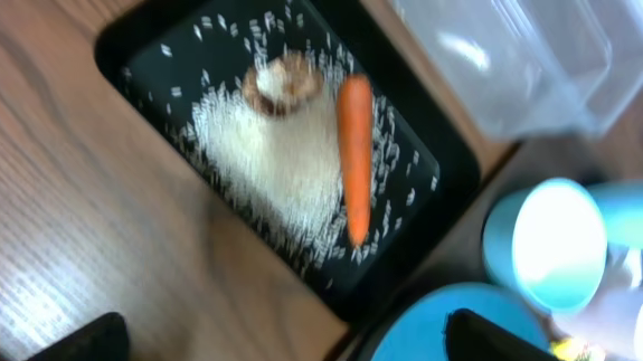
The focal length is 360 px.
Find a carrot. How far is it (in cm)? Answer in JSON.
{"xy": [356, 91], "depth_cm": 28.5}
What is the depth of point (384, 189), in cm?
32.1
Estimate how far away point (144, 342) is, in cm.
25.6
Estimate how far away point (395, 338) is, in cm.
30.2
